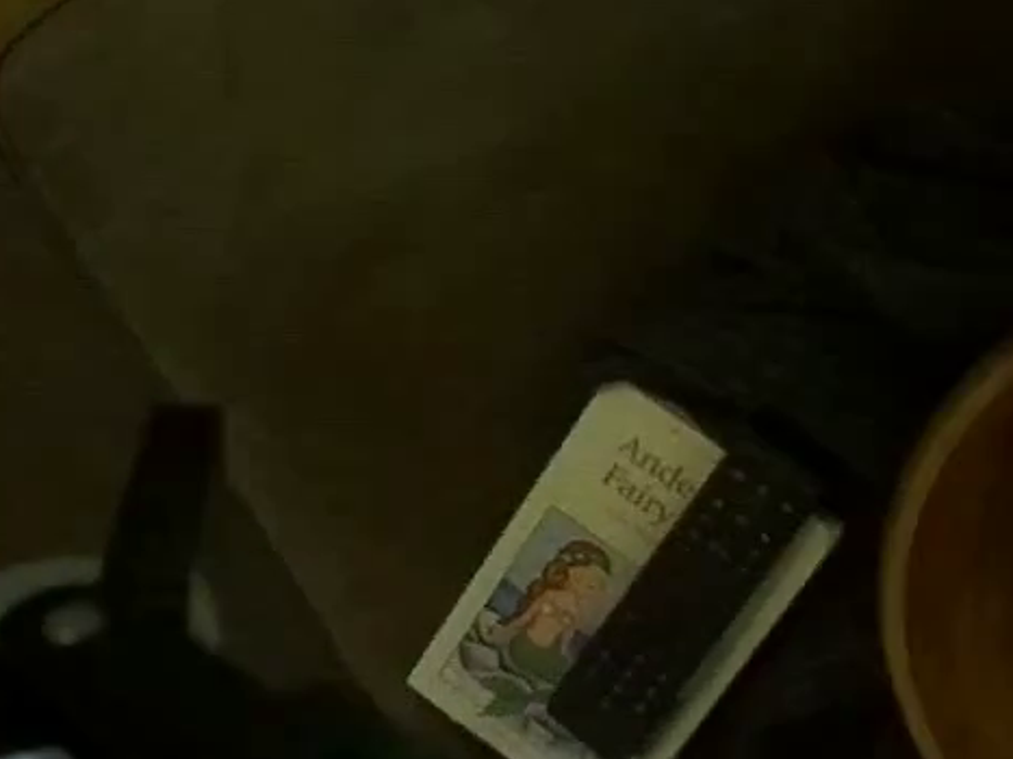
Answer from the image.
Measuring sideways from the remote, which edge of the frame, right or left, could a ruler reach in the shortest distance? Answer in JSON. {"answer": "right"}
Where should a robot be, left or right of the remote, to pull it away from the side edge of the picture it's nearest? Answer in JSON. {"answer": "left"}
